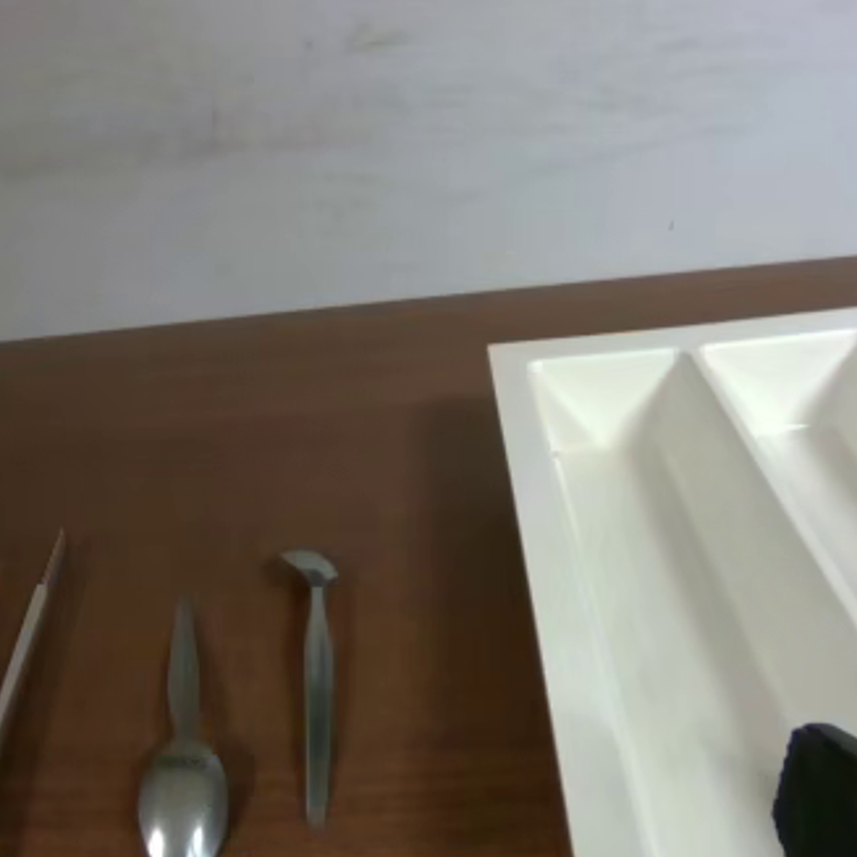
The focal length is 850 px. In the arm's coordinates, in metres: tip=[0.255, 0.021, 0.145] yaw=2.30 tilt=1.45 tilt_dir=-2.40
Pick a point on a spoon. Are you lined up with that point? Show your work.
Spoon: pixel (179, 808)
Where the gripper would land if it went straight down: below the picture
Gap right in the picture: about -0.079 m
Gap up in the picture: about 0.100 m
Picture right, in the arm's axes = (cos(yaw), sin(yaw)) = (cos(2.30), sin(2.30)) = (-0.666, 0.746)
Picture up, in the arm's axes = (-sin(yaw), cos(yaw)) = (-0.746, -0.666)
Move = gap right * picture right + gap up * picture up = -0.079 * (-0.666, 0.746) + 0.100 * (-0.746, -0.666) = (-0.022, -0.126) m
Goal = tip + move = (0.255, 0.021) + (-0.022, -0.126) = (0.233, -0.105) m
Distance to move = sqrt((-0.022)^2 + (-0.126)^2) = 0.128 m
Lined up (within 0.02 m)? 0.128 >= 0.02, so no
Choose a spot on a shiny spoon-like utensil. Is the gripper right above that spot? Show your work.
Shiny spoon-like utensil: pixel (313, 564)
Where the gripper would land if it went straight down: below the picture
Gap right in the picture: about -0.049 m
Gap up in the picture: about 0.229 m
Picture right, in the arm's axes = (cos(yaw), sin(yaw)) = (cos(2.30), sin(2.30)) = (-0.666, 0.746)
Picture up, in the arm's axes = (-sin(yaw), cos(yaw)) = (-0.746, -0.666)
Move = gap right * picture right + gap up * picture up = -0.049 * (-0.666, 0.746) + 0.229 * (-0.746, -0.666) = (-0.138, -0.189) m
Goal = tip + move = (0.255, 0.021) + (-0.138, -0.189) = (0.117, -0.168) m
Distance to move = sqrt((-0.138)^2 + (-0.189)^2) = 0.234 m
Lined up (within 0.02 m)? 0.234 >= 0.02, so no
